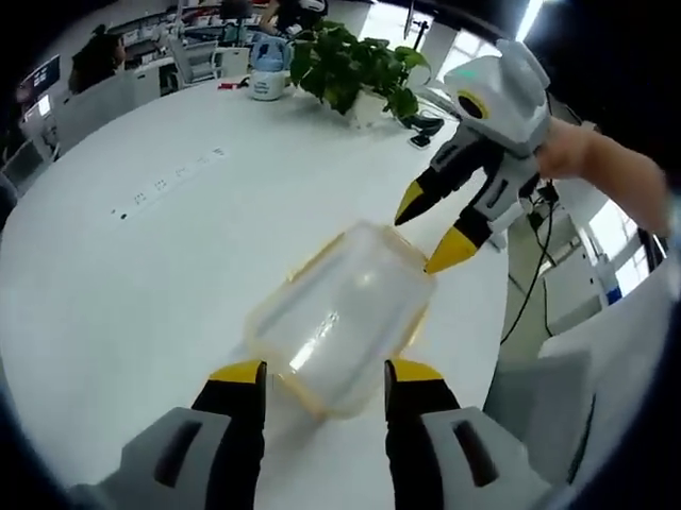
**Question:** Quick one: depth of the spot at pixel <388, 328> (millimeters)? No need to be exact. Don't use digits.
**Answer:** two hundred forty-nine millimetres

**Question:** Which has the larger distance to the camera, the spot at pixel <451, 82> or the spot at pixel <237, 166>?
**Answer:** the spot at pixel <237, 166>

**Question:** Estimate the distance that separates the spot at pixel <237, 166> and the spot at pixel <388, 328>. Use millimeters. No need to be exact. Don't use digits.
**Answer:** three hundred forty-two millimetres

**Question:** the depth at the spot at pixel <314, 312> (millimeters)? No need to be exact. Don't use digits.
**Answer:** two hundred thirty-eight millimetres

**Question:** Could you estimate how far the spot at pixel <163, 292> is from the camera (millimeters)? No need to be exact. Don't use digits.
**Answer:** one hundred ninety-six millimetres

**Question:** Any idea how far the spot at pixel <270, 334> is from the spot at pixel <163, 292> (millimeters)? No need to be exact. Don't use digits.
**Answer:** one hundred thirty-four millimetres

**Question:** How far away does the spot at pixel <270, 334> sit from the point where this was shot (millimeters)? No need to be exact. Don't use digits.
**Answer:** two hundred twelve millimetres

